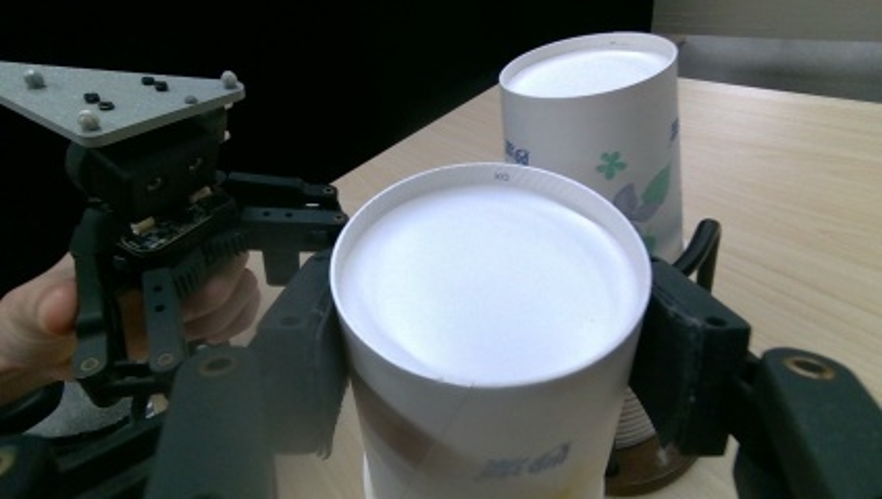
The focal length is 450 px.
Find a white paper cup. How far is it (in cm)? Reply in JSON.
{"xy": [491, 275], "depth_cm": 8.1}
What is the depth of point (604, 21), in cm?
117.2
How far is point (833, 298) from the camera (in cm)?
26.2
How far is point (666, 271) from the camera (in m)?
0.087
